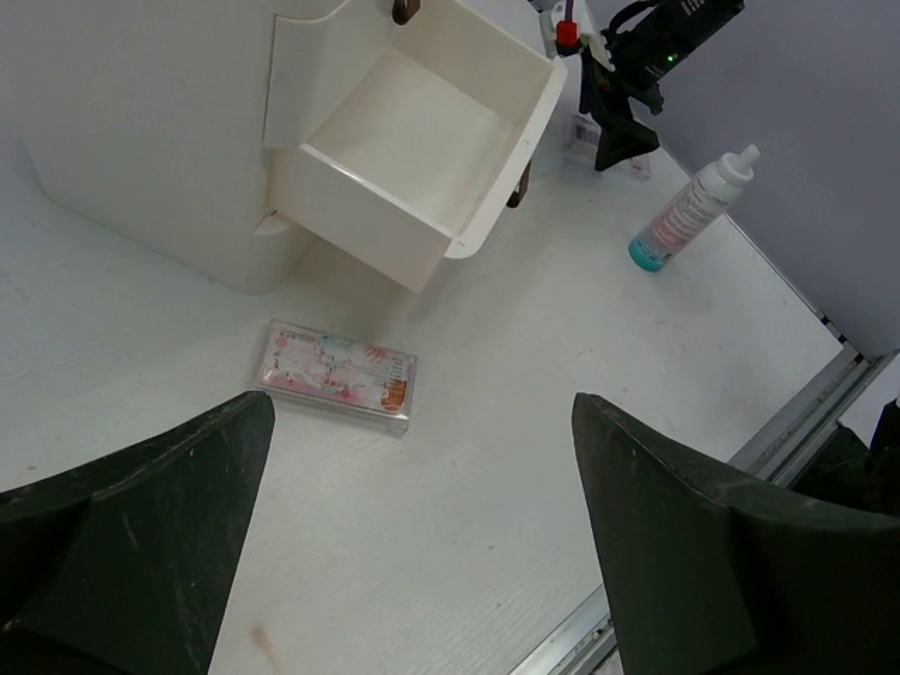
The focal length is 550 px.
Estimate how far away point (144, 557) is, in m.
0.089
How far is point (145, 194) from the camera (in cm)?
37.0
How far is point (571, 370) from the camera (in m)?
0.499
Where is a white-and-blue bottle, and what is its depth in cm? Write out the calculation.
Position in the image: (717, 186)
Edge pixels: (638, 264), (756, 147)
Size in pixels = sqrt((756 - 638)^2 + (264 - 147)^2) = 166 px
Physical size: about 15.5 cm
Distance = focal length * physical size / size in pixels = 550 * 15.5 / 166 = 51.4 cm
